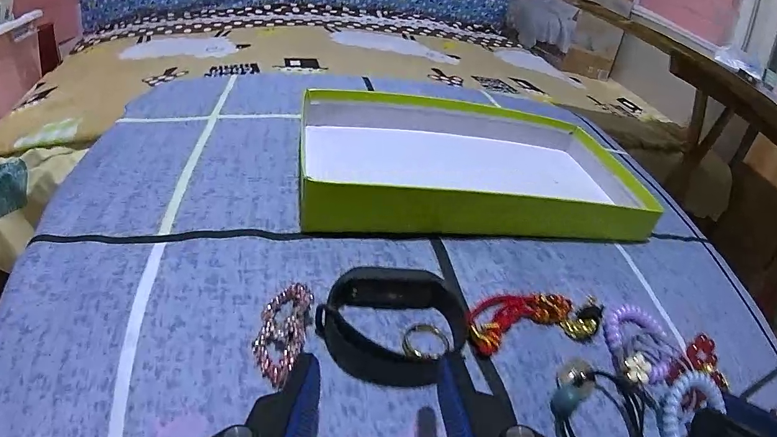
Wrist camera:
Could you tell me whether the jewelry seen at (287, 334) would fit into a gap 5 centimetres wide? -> yep
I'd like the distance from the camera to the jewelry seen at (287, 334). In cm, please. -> 16.0 centimetres
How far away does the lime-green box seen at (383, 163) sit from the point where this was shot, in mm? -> 277 millimetres
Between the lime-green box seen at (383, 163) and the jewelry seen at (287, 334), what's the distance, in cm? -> 16.3 centimetres
